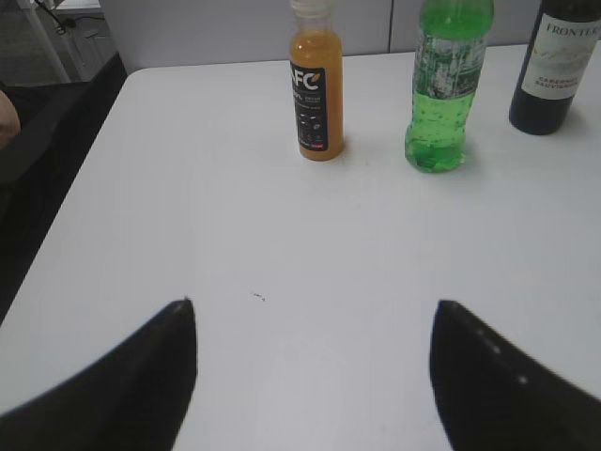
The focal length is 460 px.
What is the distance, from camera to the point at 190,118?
0.59 m

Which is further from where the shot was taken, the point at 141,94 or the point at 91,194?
the point at 141,94

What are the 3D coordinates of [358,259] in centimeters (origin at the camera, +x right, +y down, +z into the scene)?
(5.0, 4.3, 42.1)

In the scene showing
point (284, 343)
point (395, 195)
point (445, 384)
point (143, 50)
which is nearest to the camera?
point (445, 384)

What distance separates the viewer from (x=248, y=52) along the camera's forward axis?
681mm

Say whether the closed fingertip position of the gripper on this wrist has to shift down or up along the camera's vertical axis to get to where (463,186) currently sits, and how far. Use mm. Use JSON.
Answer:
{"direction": "up", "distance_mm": 59}

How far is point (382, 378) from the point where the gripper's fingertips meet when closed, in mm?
246

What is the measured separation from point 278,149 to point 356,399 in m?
0.30

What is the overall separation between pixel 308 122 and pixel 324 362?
250mm

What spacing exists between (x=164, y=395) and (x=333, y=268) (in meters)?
0.32

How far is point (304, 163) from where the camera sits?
52.3 cm

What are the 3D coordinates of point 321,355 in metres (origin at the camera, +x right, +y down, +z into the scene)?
(0.014, 0.111, 0.358)

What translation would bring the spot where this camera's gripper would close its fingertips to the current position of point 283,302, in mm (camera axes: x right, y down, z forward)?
(-20, 44, 275)

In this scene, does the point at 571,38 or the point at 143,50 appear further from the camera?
the point at 143,50

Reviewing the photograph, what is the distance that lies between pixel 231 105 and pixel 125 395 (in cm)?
56.3

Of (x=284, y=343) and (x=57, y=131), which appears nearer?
(x=284, y=343)

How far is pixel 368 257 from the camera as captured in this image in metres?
0.42

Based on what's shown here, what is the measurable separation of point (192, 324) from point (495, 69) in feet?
2.09

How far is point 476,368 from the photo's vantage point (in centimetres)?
9.1

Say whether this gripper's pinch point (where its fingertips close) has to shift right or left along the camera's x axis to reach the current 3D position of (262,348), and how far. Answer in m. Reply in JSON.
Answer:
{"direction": "left", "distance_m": 0.035}

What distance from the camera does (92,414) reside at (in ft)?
0.23

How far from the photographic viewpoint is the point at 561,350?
34.7 centimetres

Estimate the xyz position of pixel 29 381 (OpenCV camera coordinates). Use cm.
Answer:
(-21.1, 13.1, 35.9)

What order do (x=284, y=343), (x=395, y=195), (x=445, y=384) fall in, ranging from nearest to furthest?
(x=445, y=384) < (x=284, y=343) < (x=395, y=195)

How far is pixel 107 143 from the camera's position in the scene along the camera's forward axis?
1.861 ft

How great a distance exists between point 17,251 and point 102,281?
112mm

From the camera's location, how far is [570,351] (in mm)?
346
